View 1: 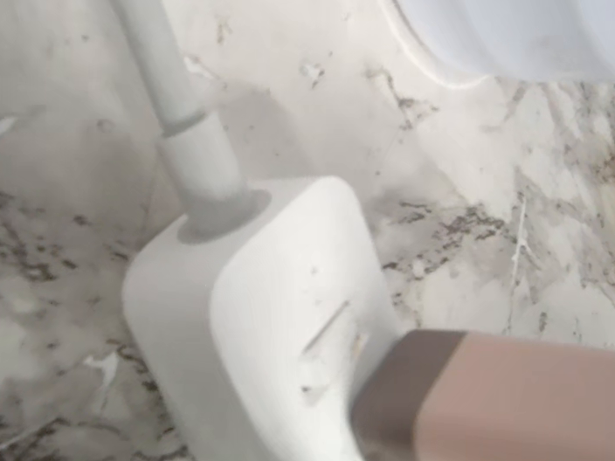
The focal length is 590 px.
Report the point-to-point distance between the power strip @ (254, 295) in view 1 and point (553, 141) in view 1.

194 mm

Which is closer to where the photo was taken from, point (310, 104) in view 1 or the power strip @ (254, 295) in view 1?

The power strip @ (254, 295) in view 1

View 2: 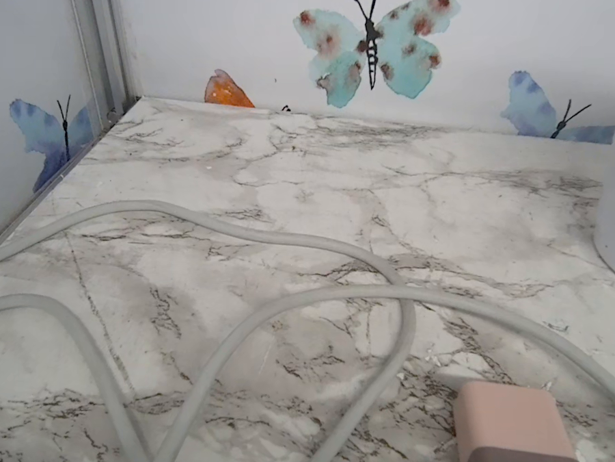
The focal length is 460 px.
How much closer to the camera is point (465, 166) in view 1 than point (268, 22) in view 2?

260 mm

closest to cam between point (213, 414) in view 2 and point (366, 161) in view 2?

Point (213, 414) in view 2

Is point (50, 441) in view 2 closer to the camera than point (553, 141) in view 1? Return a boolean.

True

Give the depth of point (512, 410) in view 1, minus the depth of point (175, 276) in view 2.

-196 mm

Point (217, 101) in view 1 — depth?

121 mm

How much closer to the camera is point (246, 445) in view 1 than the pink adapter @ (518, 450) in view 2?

101 mm

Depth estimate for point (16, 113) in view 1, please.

89 mm

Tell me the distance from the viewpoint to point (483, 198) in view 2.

369 mm

